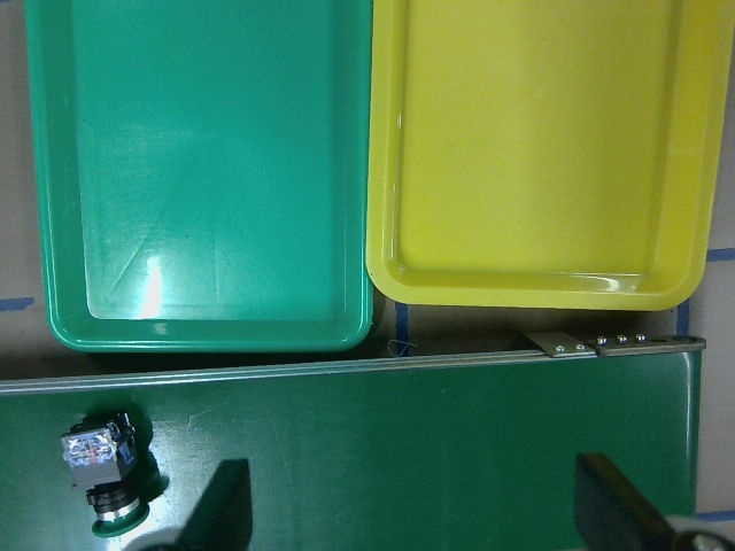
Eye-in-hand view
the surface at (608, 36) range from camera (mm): 412
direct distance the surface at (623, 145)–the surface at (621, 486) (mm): 369
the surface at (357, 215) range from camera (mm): 413
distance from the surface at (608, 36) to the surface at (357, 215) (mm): 239
